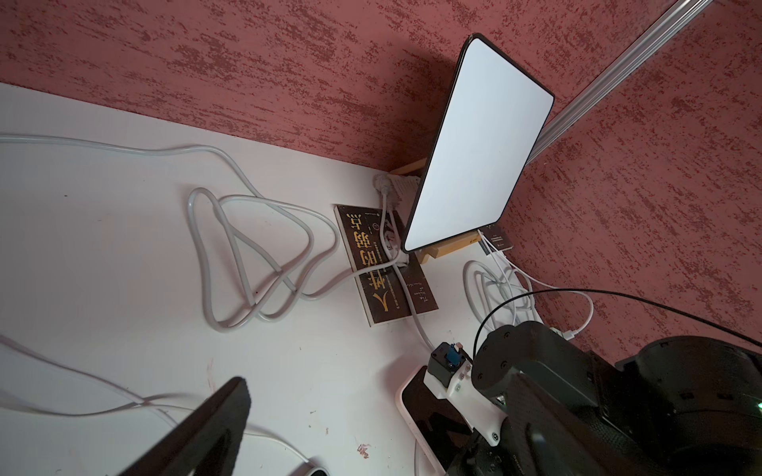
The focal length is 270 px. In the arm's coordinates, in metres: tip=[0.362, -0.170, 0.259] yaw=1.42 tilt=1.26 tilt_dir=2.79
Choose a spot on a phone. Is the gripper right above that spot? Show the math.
Phone: at (440, 428)
Going straight down, the gripper lands at: (242, 453)
Error right in the picture: about 0.216 m
Error up in the picture: about 0.028 m
Picture right, in the arm's axes = (cos(yaw), sin(yaw)) = (cos(1.42), sin(1.42)) = (0.150, 0.989)
Picture up, in the arm's axes = (-sin(yaw), cos(yaw)) = (-0.989, 0.150)
Move = error right * picture right + error up * picture up = 0.216 * (0.150, 0.989) + 0.028 * (-0.989, 0.150) = (0.005, 0.218) m
Goal = tip + move = (0.362, -0.170) + (0.005, 0.218) = (0.367, 0.048) m
Length of the move = sqrt(0.005^2 + 0.218^2) = 0.218 m
Lined up (within 0.02 m)? 0.218 >= 0.02, so no
